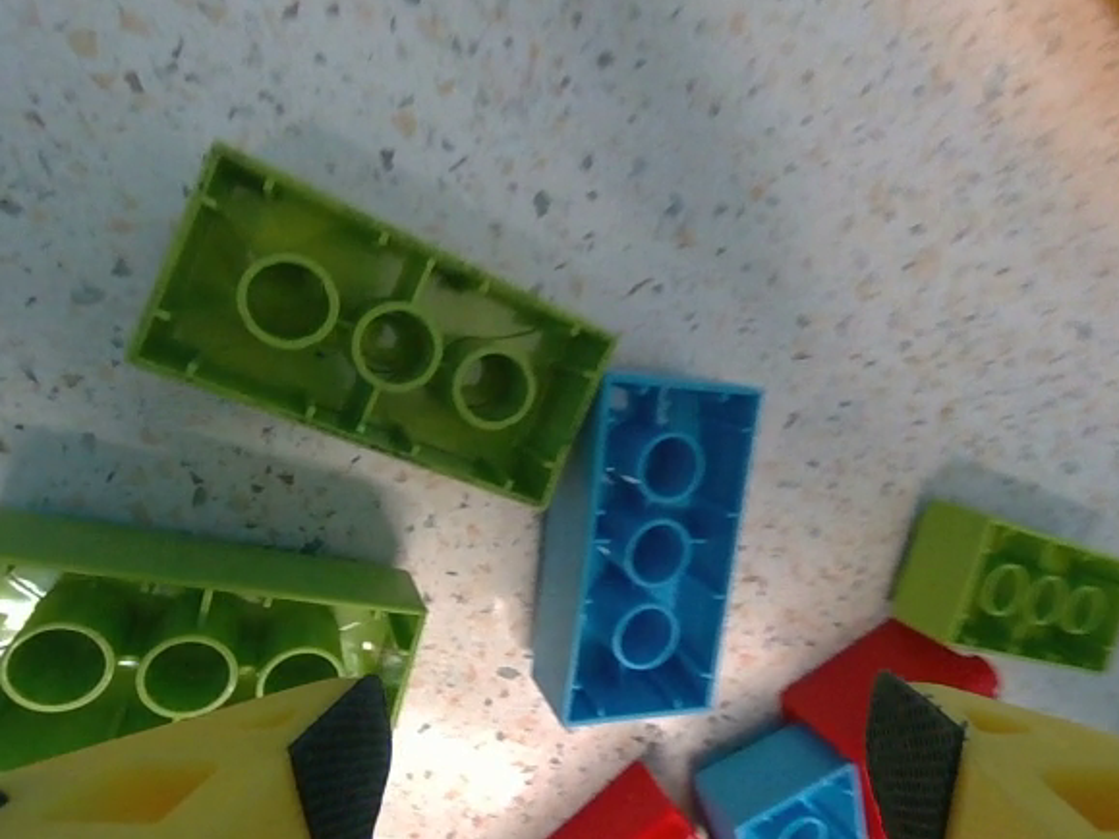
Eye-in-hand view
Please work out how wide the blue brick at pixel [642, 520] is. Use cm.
3.6 cm
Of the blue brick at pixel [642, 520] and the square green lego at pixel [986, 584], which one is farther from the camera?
the square green lego
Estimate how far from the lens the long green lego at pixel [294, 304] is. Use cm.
11.1 cm
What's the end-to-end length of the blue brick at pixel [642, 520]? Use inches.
2.5 in
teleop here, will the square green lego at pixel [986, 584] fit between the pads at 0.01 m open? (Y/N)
N
